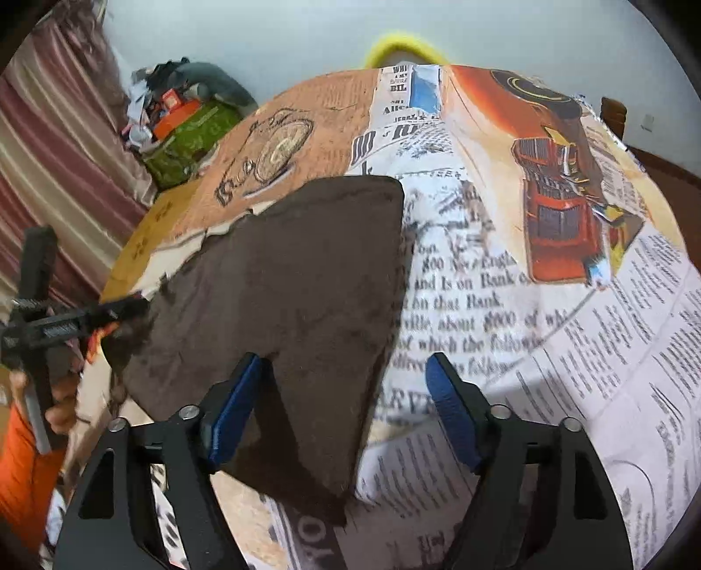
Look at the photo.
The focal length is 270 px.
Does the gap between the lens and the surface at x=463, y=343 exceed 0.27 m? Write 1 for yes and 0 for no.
0

